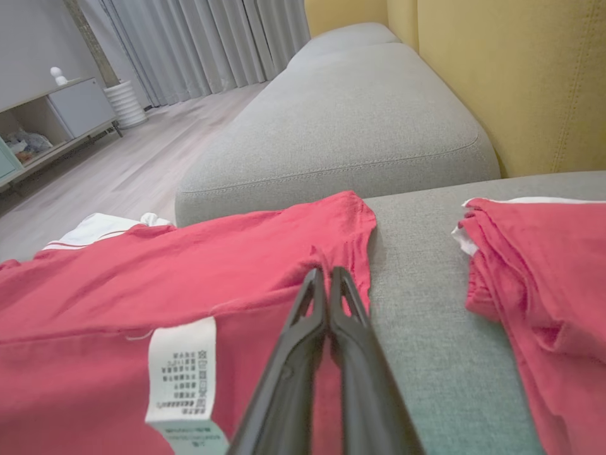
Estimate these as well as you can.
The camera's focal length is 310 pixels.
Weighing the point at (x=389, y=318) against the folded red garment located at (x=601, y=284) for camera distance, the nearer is the folded red garment located at (x=601, y=284).
